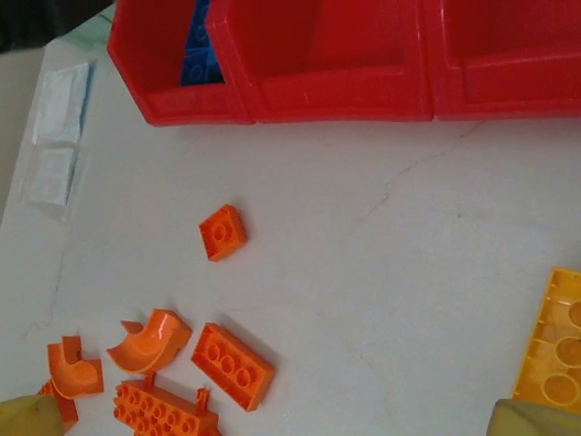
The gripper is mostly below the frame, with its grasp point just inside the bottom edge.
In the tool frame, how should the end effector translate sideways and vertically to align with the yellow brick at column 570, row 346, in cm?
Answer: right: 12.1 cm and down: 3.6 cm
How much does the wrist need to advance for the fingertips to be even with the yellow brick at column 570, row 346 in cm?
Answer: 7.4 cm
